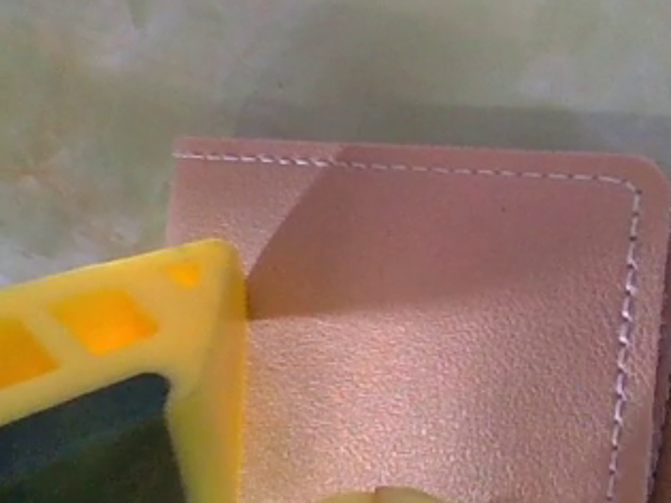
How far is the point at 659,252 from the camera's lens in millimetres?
94

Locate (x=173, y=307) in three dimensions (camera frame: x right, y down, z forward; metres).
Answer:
(-0.019, 0.006, 0.098)

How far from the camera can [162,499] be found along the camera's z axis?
0.084 meters

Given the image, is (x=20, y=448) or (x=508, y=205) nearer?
(x=20, y=448)

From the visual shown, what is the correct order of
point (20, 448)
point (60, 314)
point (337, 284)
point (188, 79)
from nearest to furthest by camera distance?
point (20, 448)
point (60, 314)
point (337, 284)
point (188, 79)

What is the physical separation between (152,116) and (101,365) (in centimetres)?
7.1

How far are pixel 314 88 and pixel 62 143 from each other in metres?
0.058

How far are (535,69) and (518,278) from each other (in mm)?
28

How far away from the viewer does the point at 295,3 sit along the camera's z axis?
0.414 feet

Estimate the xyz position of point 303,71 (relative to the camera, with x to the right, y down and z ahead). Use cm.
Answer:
(-0.5, -2.8, 12.6)

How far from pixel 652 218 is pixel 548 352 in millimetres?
20

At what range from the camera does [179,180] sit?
0.423 feet

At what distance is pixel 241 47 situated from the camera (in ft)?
0.435

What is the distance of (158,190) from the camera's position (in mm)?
145

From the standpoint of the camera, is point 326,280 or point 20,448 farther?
point 326,280

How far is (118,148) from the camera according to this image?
5.90 inches

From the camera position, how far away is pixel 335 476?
115 millimetres
